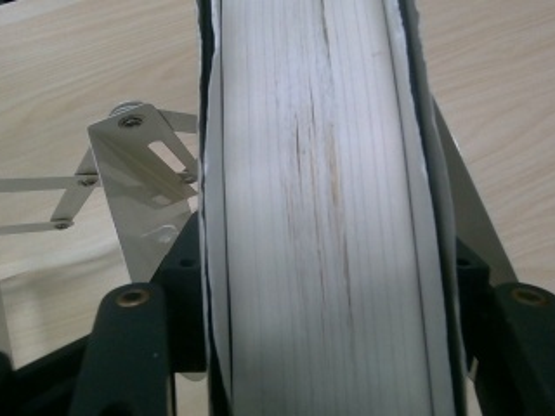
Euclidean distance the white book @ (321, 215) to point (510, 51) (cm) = 33.0
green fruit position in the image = not in view
